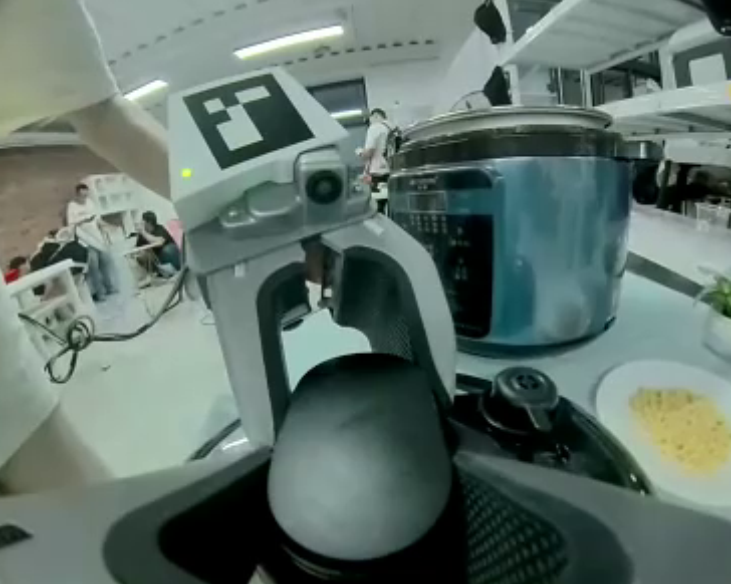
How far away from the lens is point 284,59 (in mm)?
3965

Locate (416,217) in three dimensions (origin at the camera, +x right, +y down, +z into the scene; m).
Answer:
(0.043, -0.064, 0.254)

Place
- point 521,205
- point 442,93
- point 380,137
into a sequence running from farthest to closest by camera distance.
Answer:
1. point 442,93
2. point 380,137
3. point 521,205

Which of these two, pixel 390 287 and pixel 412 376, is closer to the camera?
pixel 412 376

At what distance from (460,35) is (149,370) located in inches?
213.33

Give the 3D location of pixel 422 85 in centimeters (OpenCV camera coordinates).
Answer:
(88.0, -321.2, 419.7)

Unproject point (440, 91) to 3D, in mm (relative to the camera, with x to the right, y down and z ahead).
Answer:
(1140, -3072, 4133)

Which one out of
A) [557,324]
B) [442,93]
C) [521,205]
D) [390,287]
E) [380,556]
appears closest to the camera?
[380,556]

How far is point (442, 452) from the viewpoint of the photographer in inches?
3.14

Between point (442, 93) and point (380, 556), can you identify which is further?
point (442, 93)

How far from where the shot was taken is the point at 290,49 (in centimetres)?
366.2

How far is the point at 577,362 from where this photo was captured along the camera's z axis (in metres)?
0.249

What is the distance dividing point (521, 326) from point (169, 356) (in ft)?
7.532

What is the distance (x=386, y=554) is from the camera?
0.057m

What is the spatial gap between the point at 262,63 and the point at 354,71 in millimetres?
1421

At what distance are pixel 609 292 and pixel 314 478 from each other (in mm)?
288

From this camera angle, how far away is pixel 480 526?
0.065 m

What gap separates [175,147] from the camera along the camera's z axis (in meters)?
0.127

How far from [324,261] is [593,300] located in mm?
229

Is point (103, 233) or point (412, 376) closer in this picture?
point (412, 376)

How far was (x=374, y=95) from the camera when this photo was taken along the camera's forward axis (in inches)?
170.88

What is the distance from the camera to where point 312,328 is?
0.392 m

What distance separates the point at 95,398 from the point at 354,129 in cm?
486.3
